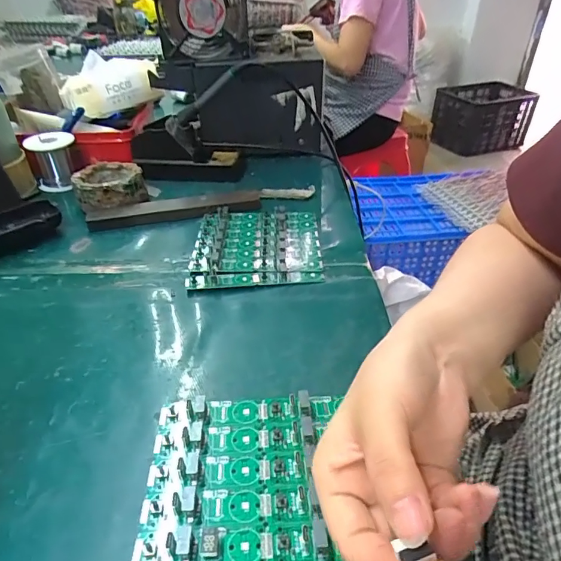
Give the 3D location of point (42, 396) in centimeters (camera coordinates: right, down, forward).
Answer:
(-18.0, 8.8, 33.0)

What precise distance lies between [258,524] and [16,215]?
453mm

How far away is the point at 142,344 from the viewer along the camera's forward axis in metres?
0.38

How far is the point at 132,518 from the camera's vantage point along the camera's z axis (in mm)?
259

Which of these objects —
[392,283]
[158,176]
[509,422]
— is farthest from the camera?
[392,283]

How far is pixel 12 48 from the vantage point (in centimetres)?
154.3

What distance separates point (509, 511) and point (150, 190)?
1.809 ft

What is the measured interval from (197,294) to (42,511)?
0.22 metres

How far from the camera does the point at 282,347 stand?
374 mm

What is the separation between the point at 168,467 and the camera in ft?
0.87

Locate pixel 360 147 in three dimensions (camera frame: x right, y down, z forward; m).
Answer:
(0.268, -0.447, 1.522)

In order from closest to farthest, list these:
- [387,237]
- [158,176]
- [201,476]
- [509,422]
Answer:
[201,476], [509,422], [158,176], [387,237]

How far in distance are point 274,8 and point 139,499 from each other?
2705mm

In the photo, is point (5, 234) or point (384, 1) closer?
point (5, 234)

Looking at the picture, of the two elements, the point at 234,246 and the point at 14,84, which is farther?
the point at 14,84

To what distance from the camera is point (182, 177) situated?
0.65m

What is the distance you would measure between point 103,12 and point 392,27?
41.39 inches

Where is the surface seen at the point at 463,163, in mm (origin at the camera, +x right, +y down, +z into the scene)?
(1059, -676, 2631)

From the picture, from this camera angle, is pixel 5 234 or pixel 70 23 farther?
pixel 70 23

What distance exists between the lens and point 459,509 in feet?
0.54

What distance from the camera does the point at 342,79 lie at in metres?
1.40

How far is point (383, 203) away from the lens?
4.338 feet

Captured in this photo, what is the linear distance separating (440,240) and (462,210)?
0.13 metres
